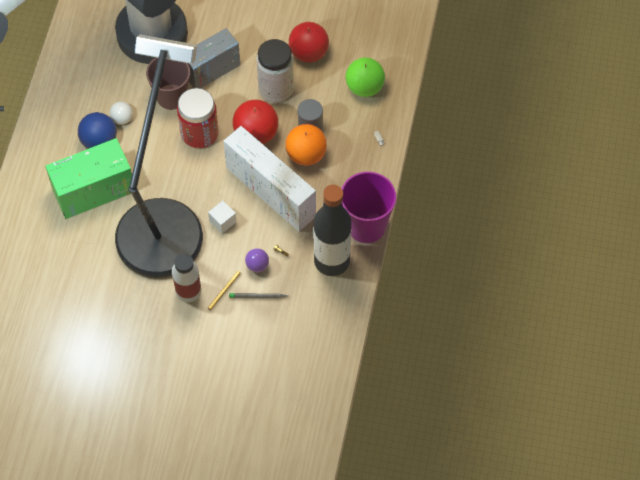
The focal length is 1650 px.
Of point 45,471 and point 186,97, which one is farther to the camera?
point 186,97

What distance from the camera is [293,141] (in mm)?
2768

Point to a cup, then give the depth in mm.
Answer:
[170, 82], 2879 mm

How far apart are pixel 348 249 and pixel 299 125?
25.7 centimetres

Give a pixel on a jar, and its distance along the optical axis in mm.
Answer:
[275, 70], 2779 mm

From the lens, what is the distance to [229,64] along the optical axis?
2880mm

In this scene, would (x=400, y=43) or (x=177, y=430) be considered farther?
(x=400, y=43)

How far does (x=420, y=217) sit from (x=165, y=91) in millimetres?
953

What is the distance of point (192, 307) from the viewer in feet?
8.832

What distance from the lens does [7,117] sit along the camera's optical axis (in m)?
3.703

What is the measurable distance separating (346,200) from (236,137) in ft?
0.695

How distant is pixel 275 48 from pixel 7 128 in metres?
1.102

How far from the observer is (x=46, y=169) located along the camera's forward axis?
2722mm

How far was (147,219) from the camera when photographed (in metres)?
2.612

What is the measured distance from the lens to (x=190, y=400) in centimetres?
261.8

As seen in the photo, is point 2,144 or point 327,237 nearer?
point 327,237

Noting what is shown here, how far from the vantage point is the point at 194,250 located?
2.719 m

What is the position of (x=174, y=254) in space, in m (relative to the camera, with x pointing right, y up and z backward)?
(-0.240, -0.024, -2.716)

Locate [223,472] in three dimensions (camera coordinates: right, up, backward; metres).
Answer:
(-0.150, -0.362, -2.563)
